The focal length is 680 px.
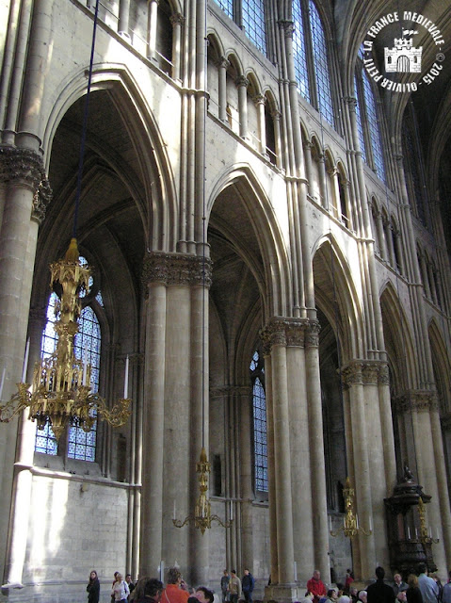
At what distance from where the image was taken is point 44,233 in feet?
63.2

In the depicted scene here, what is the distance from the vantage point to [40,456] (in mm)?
17891

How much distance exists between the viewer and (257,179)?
18344 mm

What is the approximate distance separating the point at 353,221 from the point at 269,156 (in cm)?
524

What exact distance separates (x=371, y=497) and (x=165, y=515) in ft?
32.7

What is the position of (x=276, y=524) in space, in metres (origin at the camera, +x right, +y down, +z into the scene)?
(1.23, 5.37, 16.36)

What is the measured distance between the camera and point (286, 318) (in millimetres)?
18125

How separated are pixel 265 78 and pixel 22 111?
35.7ft

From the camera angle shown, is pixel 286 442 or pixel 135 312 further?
pixel 135 312

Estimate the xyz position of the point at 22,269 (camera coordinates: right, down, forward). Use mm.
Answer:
(-3099, -481, 10344)

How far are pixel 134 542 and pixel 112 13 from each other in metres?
13.8

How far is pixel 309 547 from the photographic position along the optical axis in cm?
1625

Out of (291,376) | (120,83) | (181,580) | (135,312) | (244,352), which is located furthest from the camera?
(244,352)

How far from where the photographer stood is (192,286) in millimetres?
14391

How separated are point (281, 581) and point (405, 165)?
2243cm

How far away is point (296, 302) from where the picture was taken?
18.6 meters

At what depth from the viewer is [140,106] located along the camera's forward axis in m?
14.8

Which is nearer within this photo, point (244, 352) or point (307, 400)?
point (307, 400)

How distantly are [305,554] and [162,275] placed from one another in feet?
24.8

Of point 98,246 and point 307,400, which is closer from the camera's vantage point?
point 307,400

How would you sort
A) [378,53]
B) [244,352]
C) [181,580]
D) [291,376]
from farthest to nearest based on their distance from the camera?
[378,53], [244,352], [291,376], [181,580]

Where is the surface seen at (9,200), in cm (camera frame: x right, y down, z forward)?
(-336, -158, 1059)

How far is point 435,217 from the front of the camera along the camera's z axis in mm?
34250
